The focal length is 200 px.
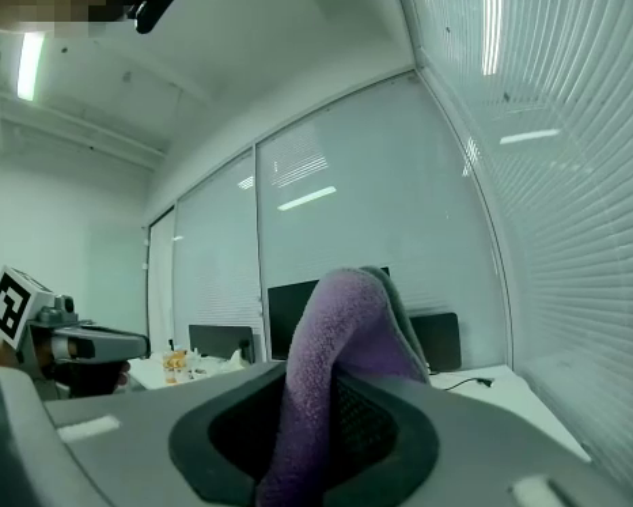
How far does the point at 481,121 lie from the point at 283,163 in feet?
3.92

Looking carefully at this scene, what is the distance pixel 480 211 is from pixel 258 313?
4.493ft

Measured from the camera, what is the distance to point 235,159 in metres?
1.69

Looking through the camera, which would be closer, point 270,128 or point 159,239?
point 270,128

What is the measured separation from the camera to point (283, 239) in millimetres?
1294

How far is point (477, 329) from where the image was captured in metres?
0.73

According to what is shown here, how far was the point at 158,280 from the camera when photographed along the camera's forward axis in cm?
225.5

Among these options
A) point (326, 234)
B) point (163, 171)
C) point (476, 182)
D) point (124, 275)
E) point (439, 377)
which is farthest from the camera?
point (163, 171)

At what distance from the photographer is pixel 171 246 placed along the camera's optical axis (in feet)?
6.83

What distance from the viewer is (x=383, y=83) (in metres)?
1.12

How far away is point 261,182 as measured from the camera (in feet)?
4.84

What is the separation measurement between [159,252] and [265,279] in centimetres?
200.1

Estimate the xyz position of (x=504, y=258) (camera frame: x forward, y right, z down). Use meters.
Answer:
(0.698, 0.794, 0.014)

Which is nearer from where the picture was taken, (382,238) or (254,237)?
(382,238)

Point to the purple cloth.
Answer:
[334, 358]

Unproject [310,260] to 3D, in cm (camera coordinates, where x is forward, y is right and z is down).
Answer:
(118.0, -3.5, 3.9)

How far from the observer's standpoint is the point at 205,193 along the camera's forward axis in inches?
72.63

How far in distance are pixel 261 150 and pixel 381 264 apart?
1.29m
